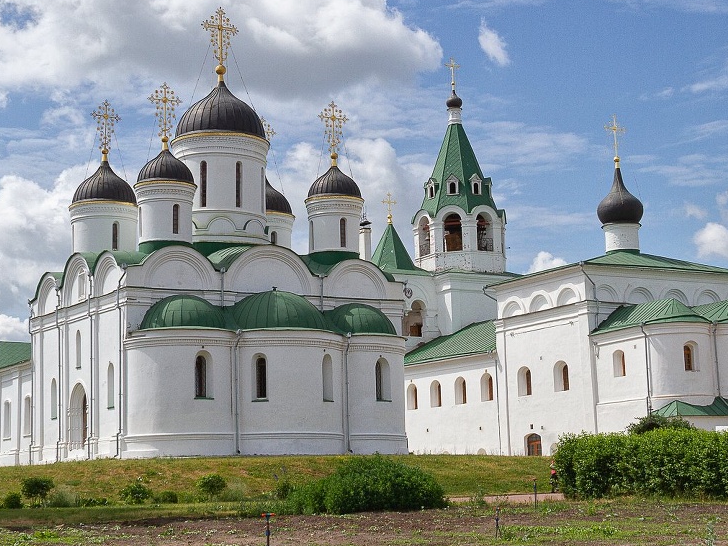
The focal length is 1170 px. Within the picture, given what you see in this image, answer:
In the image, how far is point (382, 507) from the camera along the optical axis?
25.5m

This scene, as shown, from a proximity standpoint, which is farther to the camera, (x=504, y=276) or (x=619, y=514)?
(x=504, y=276)

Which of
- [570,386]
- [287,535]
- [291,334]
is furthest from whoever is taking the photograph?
[570,386]

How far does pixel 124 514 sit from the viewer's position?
87.2 feet

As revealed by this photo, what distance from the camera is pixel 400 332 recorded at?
4869cm

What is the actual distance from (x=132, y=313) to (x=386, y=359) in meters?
9.56

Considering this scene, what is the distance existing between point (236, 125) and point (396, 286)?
374 inches

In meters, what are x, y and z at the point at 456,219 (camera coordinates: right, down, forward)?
(4.95, -2.86, 62.51)

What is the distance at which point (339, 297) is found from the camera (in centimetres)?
4811

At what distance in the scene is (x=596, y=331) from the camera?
48.2 metres

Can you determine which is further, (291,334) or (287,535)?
(291,334)

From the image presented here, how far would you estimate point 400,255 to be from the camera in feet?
218

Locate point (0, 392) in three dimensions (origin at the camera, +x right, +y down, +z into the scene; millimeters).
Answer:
(-17320, 5667, 57252)

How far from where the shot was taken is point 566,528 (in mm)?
20034

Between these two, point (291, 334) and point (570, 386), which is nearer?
point (291, 334)

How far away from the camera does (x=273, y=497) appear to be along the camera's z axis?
29814 mm

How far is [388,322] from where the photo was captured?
1771 inches

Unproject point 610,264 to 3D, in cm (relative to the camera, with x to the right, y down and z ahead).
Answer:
(1066, -37, 5044)

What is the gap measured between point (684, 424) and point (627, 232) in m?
23.4

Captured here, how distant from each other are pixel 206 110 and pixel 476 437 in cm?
1967

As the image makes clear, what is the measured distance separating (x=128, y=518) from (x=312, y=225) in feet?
93.7

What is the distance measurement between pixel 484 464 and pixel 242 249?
12.8 meters

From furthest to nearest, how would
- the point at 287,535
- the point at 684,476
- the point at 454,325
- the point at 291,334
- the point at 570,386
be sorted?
the point at 454,325 > the point at 570,386 > the point at 291,334 > the point at 684,476 > the point at 287,535
